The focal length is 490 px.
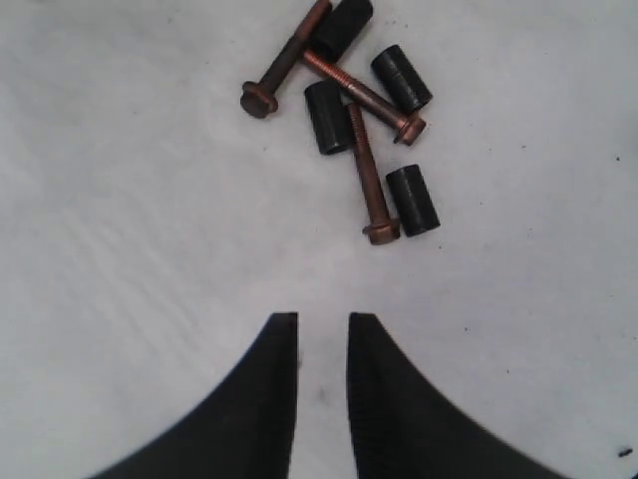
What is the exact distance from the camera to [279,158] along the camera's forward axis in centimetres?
26.2

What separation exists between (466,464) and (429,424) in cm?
1.1

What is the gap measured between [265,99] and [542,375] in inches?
7.65

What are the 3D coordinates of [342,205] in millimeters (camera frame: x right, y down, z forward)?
(12, -7, 259)

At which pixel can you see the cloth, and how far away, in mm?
[121, 250], 238 mm

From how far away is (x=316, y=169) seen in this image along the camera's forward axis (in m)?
0.262

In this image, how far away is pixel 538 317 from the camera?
0.254 m

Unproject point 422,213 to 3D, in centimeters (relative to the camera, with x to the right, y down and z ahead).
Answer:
(5.1, -0.3, 24.4)

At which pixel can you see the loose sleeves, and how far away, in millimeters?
(411, 200), 246 millimeters

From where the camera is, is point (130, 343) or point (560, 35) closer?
point (130, 343)

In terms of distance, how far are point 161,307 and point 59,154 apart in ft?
0.305

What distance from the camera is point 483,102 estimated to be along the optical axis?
28.7 cm

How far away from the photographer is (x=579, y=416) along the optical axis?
24.2 centimetres

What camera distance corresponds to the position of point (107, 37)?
26.7 centimetres

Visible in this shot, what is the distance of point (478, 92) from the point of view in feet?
0.947

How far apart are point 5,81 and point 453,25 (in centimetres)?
25.0

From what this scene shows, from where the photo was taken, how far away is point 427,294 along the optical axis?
250 millimetres
